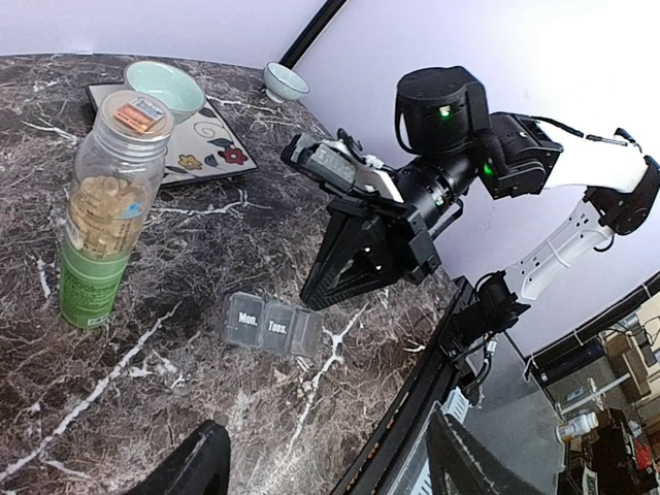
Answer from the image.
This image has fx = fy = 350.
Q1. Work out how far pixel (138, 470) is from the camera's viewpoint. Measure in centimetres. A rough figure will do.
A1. 21 cm.

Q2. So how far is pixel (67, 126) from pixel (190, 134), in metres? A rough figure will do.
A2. 0.18 m.

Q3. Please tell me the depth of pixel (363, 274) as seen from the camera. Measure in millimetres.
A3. 303 mm.

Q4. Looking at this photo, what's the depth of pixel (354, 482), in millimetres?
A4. 319 mm.

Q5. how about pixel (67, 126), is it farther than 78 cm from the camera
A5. Nope.

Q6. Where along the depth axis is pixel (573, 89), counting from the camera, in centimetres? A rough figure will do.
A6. 56 cm.

